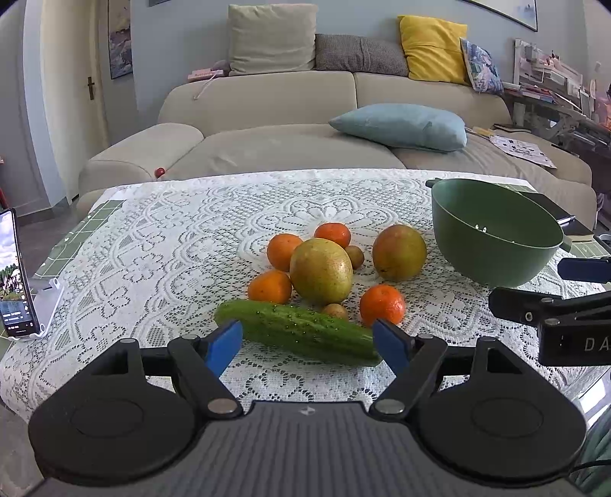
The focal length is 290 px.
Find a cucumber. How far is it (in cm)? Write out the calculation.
Pixel: (302, 332)
Edges: (293, 352), (305, 309)
Size in the image = sqrt((305 - 293)**2 + (352 - 309)**2) = 45 px
Actual size ~ 3.8 cm
Depth = focal length * actual size / size in the image = 290 * 3.8 / 45 = 24.5 cm
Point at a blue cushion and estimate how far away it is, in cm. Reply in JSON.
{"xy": [391, 125], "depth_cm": 80.4}
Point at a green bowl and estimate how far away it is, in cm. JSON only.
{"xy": [484, 211], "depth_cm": 38.8}
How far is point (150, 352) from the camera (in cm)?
8.8
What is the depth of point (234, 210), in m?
0.488
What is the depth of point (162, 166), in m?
0.806
